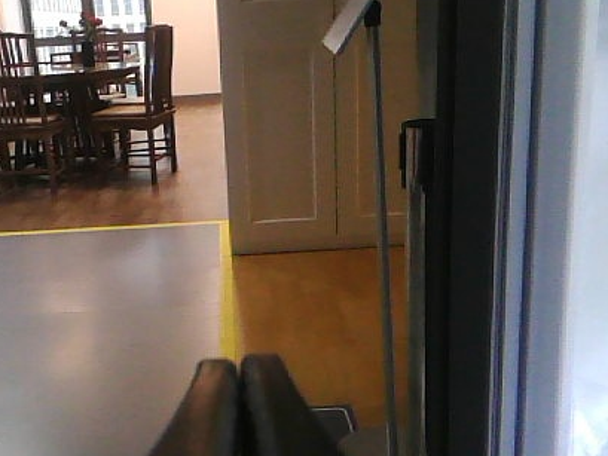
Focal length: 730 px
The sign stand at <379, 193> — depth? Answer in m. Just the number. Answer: 1.59
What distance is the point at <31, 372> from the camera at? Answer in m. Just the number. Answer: 2.37
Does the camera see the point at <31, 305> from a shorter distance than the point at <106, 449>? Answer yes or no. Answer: no
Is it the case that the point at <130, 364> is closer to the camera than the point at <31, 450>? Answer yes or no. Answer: no
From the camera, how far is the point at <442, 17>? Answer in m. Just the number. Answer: 0.54
